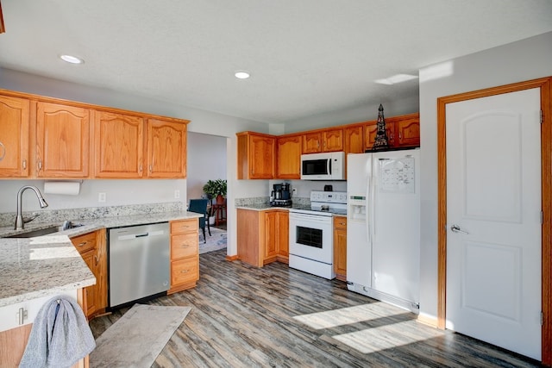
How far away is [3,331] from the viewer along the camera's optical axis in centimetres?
108

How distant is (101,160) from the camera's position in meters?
2.95

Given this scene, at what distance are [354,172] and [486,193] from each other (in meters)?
1.37

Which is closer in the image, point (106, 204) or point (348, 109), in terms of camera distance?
point (106, 204)

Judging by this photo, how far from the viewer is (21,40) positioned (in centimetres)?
211

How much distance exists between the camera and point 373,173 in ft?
10.3

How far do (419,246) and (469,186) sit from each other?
77cm

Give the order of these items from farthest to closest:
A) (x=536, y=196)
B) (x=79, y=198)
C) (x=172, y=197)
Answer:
(x=172, y=197)
(x=79, y=198)
(x=536, y=196)

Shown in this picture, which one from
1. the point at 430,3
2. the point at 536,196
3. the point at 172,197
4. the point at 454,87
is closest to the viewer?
the point at 430,3

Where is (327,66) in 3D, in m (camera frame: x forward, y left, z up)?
(2.60, -0.52, 1.18)

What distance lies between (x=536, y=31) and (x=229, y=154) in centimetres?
392

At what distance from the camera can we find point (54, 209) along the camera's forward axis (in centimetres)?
290

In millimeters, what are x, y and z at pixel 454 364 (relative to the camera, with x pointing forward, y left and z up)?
(1988, -1375, -1391)

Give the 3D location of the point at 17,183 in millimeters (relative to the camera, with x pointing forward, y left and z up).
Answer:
(2711, 2706, 9)

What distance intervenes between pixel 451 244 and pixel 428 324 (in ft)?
2.73

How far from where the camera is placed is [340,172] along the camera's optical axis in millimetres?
3883

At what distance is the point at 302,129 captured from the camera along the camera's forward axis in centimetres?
493

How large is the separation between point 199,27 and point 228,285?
2995 mm

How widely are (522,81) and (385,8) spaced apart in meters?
1.35

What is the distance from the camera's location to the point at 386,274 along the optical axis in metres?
3.00

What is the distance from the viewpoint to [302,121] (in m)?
4.93

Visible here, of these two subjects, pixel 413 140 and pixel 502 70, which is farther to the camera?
pixel 413 140
